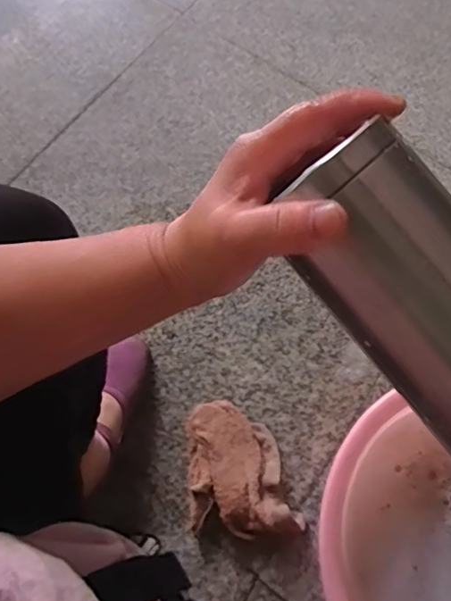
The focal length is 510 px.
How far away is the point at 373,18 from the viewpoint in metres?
0.82

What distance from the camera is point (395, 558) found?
0.59 m

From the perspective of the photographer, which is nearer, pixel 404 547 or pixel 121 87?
pixel 404 547

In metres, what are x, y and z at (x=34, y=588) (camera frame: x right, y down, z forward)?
(-0.078, 0.118, 0.249)

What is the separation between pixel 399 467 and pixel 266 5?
77.7 cm

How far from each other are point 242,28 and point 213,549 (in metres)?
0.80

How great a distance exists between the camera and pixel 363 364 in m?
0.68

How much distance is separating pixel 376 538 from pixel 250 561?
5.93 inches

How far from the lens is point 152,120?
0.82 m

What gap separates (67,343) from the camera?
11.39 inches

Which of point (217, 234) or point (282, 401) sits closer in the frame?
point (217, 234)

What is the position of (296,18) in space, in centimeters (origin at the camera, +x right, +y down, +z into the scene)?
(12.6, -51.3, 85.0)

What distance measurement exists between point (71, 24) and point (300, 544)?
87.9 cm

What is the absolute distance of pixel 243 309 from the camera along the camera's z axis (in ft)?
2.31

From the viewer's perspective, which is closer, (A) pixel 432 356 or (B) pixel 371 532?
(A) pixel 432 356

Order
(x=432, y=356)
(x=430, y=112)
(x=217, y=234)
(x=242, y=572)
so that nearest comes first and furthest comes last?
(x=217, y=234) → (x=432, y=356) → (x=242, y=572) → (x=430, y=112)

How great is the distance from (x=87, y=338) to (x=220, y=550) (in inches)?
17.74

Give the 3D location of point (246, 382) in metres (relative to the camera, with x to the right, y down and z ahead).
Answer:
(0.030, 0.102, 0.693)

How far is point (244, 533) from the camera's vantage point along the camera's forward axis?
25.01 inches

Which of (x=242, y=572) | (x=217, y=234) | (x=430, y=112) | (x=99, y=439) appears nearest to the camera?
(x=217, y=234)

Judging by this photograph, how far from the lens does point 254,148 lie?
225 mm

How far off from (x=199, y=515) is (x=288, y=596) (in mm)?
132

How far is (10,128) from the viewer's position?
2.718ft
